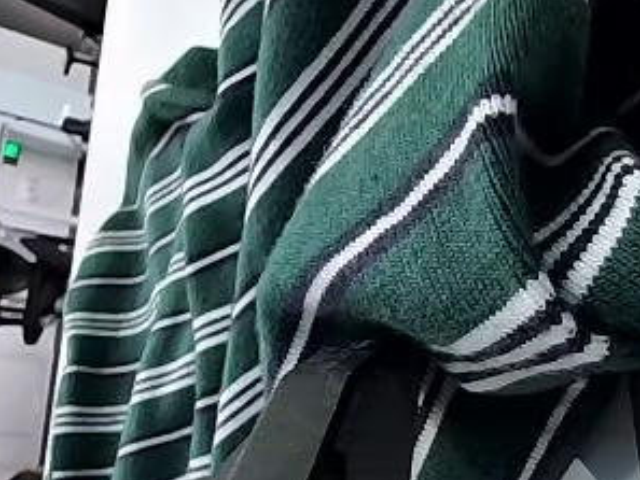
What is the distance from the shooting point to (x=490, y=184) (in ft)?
0.231

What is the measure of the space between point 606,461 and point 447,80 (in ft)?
0.214

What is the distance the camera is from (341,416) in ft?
0.225

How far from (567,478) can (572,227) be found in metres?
0.053

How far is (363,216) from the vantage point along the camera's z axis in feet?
0.279

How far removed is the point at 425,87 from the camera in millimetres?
84

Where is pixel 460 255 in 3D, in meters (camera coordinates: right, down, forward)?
(0.016, 0.002, 0.072)

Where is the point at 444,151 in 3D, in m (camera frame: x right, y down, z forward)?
(0.014, -0.010, 0.076)

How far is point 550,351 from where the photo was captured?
0.069m

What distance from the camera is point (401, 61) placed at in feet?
0.301

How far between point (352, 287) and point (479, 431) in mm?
35

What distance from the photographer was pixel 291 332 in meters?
0.091

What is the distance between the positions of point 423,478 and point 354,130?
0.055 metres

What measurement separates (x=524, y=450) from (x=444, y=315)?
1.55 inches

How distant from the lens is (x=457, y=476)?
10.1cm

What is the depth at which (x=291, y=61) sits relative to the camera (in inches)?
5.18

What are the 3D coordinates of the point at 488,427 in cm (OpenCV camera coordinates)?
(2.6, 2.9, 9.8)
